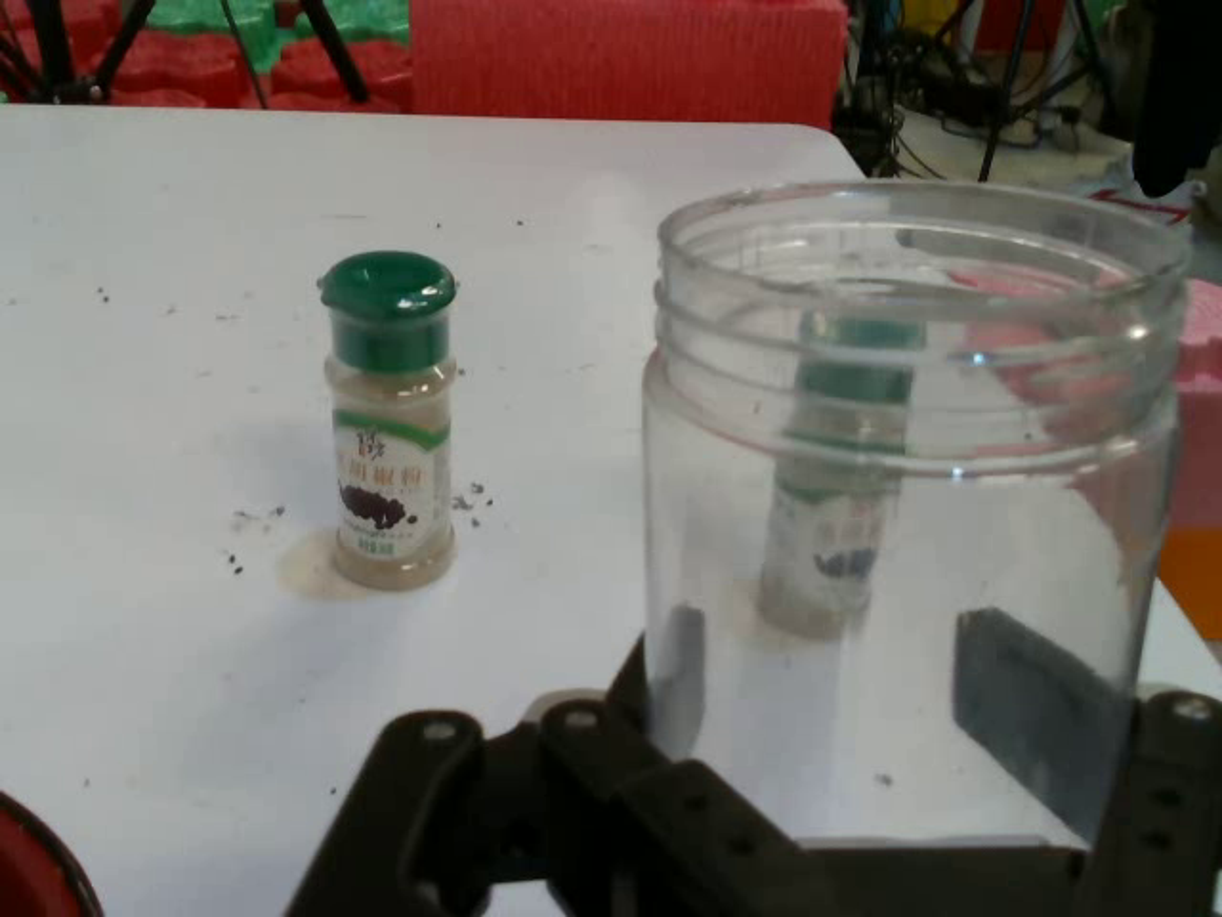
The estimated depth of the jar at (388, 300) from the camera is 0.32 m.
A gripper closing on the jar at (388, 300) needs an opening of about 0.03 m.
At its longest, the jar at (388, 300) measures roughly 0.11 m.
